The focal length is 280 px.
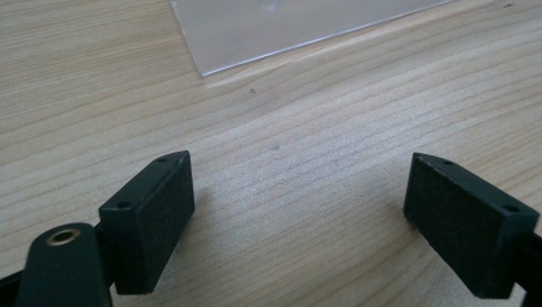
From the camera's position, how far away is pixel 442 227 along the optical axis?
0.093 meters

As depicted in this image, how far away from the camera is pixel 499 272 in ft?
0.246

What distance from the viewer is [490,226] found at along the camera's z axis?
0.242 feet

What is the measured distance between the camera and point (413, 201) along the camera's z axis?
122 millimetres

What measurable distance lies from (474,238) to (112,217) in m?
0.097

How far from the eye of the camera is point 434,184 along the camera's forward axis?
96 millimetres

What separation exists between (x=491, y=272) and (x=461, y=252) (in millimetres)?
10

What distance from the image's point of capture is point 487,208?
0.244ft

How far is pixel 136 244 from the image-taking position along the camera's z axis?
68 millimetres

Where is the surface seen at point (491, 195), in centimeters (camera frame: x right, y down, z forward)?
(6.2, 1.2, 7.9)

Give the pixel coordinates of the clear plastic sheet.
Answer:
(282,26)

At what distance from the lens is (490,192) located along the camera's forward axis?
0.080 m

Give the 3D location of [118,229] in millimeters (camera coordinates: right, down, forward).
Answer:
(-37, 18, 68)
